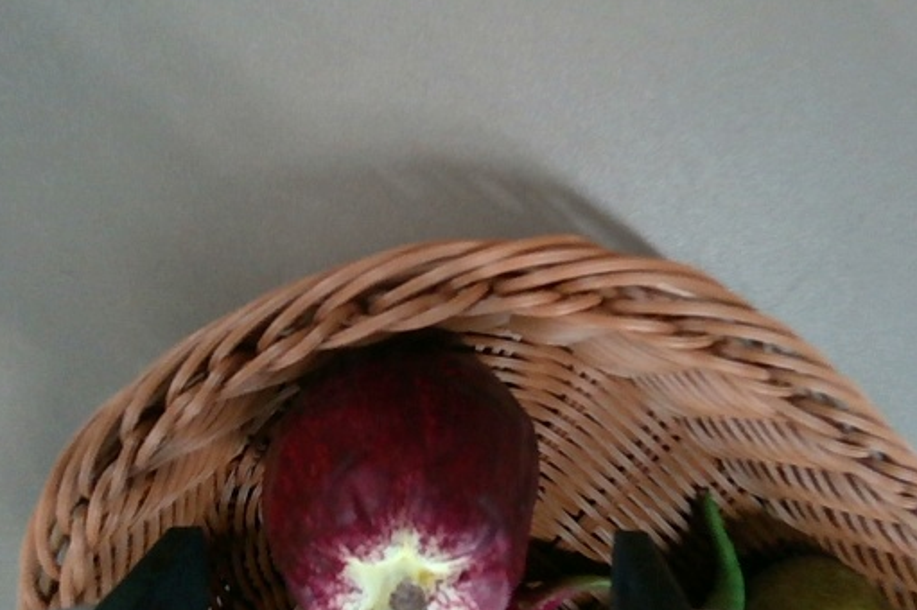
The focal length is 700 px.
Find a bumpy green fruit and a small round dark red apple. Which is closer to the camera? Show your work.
Bumpy green fruit: at (819, 609), depth ≈ 21.2 cm
Small round dark red apple: at (401, 483), depth ≈ 14.4 cm
Comparison: 14.4 < 21.2
Closer to the camera: small round dark red apple
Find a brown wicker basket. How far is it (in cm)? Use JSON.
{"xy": [664, 390], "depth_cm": 20.9}
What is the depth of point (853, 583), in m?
0.216
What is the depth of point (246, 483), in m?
0.221
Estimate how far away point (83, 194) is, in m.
0.205
